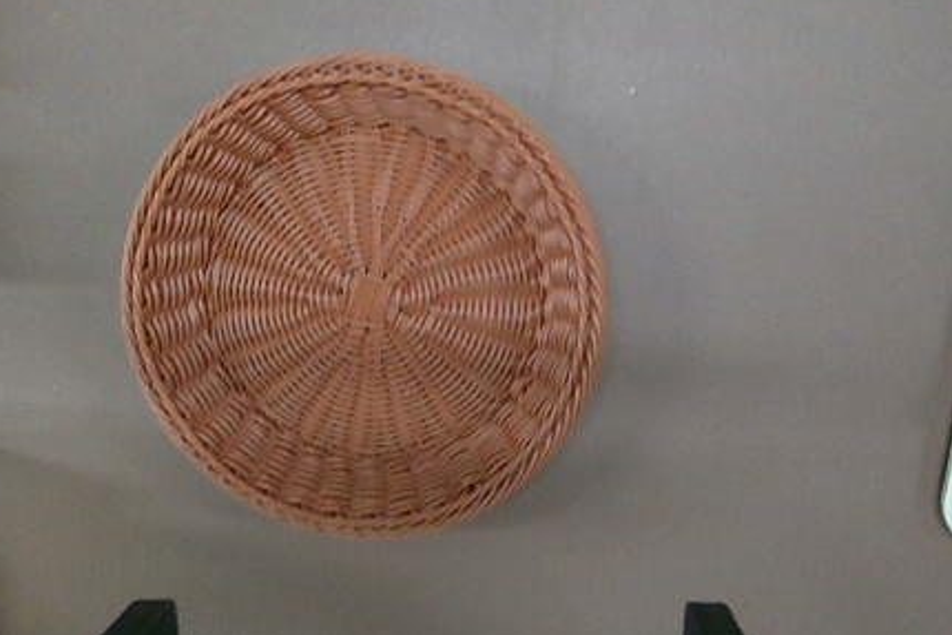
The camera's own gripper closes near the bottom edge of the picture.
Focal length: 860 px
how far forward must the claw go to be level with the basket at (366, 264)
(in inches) 16 inches forward.
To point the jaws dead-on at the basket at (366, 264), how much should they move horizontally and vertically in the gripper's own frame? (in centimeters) Move the gripper 7 centimeters to the left and 4 centimeters up.
